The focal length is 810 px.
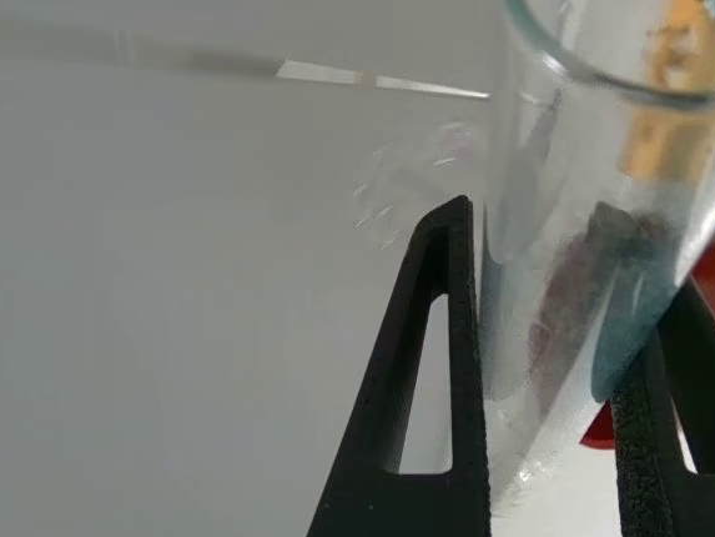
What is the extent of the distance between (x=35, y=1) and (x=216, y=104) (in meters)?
0.089

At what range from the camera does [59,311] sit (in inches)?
16.67

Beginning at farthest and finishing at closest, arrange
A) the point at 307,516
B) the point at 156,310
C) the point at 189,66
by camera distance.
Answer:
the point at 307,516 > the point at 156,310 > the point at 189,66

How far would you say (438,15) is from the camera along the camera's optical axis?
435 millimetres

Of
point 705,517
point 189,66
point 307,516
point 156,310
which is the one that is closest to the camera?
point 705,517

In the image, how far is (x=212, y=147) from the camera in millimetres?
420

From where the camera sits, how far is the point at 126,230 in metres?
0.420

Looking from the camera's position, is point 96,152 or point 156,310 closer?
point 96,152

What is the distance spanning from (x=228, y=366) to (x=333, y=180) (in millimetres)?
122

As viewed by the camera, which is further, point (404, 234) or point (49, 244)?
point (404, 234)

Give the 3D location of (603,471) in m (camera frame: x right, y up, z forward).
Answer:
(0.130, -0.107, 0.414)

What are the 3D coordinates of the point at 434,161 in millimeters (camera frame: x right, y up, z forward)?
(47, 63, 470)

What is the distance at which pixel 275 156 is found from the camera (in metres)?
0.434

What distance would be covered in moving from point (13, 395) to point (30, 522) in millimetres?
80

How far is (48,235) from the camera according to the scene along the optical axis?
1.336 feet

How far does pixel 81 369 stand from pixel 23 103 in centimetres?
14.0

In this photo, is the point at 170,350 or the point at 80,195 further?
the point at 170,350

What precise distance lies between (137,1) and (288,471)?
0.953 ft

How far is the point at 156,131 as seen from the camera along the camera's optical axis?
1.334 feet

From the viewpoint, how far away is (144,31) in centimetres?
38.7

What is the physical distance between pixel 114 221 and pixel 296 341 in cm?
12.6

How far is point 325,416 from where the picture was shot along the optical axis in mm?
511

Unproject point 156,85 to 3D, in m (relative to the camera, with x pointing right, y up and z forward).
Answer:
(-0.094, 0.088, 0.398)
